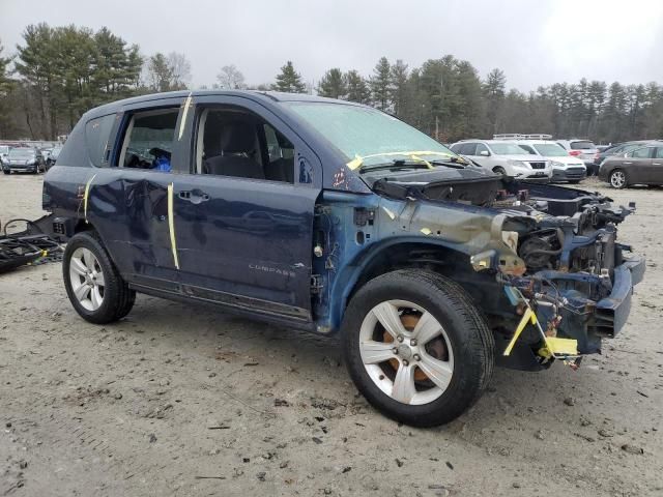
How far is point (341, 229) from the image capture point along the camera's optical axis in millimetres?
3438

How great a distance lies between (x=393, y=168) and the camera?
375 centimetres

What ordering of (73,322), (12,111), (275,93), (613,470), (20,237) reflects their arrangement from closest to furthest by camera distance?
(613,470) < (275,93) < (73,322) < (20,237) < (12,111)

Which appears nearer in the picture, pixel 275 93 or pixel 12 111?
pixel 275 93

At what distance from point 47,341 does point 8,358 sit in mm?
395

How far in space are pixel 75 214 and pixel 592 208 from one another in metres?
4.08

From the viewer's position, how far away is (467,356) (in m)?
2.95

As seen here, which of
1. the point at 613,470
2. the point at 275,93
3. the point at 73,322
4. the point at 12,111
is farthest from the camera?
the point at 12,111

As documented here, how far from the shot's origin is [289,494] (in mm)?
2660

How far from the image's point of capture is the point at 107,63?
208ft

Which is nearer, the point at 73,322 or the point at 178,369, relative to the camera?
the point at 178,369

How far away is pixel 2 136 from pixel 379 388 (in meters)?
74.3

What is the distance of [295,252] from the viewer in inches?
139

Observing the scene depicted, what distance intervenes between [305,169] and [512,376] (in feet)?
6.50

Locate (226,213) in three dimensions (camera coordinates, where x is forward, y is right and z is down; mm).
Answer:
(3836, -693, -229)

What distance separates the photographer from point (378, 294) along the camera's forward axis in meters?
3.23

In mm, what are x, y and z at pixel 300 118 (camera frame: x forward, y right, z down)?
(3742, -196, -836)

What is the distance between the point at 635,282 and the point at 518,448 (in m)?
1.56

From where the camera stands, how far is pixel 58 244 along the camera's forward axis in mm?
8008

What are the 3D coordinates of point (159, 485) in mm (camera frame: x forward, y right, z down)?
(2723, -807, 1107)

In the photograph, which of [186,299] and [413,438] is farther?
[186,299]

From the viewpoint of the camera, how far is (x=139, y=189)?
439 centimetres

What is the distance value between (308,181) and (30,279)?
483 cm
